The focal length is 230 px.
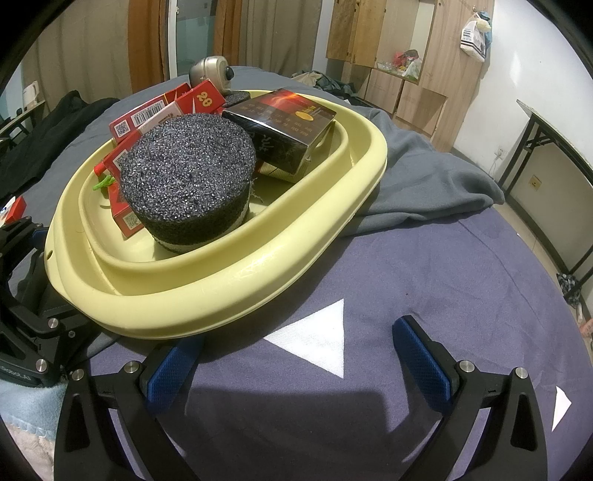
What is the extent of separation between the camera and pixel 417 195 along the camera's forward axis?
16.7 centimetres

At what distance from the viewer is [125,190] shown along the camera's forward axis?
82 mm

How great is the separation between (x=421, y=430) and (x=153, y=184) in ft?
0.59

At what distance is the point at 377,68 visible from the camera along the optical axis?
1299mm

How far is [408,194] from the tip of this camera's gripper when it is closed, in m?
0.13

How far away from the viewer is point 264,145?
0.13m

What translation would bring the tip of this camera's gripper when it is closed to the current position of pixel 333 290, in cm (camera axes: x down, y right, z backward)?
(-1.3, 2.0, -0.3)

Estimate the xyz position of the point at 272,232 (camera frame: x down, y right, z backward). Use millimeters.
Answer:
(-8, -11, -103)

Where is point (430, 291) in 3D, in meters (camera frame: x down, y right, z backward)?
(0.026, 0.088, -0.131)

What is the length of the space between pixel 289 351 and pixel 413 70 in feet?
6.22

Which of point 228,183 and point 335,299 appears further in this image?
point 335,299

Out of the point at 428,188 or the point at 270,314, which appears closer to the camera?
the point at 270,314

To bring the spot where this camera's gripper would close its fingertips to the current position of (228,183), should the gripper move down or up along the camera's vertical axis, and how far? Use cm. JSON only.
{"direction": "up", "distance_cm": 6.9}

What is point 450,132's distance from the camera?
4.310ft

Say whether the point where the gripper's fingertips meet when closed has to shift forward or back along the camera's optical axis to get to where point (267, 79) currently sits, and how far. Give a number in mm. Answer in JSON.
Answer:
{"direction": "forward", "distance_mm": 303}

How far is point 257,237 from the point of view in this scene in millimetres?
98

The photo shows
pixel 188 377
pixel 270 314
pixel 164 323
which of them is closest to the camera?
pixel 164 323

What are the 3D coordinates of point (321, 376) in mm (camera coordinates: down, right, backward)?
(62, 12, -102)

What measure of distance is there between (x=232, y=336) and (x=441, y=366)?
0.10 meters

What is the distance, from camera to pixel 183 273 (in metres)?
0.09

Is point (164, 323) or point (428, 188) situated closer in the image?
point (164, 323)

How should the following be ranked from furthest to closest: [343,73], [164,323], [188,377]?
[343,73] → [188,377] → [164,323]

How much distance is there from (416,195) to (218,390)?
193mm

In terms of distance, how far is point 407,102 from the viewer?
50.33 inches

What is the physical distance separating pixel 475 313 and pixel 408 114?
5.741 feet

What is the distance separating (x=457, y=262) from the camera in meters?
0.15

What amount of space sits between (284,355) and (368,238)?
0.10m
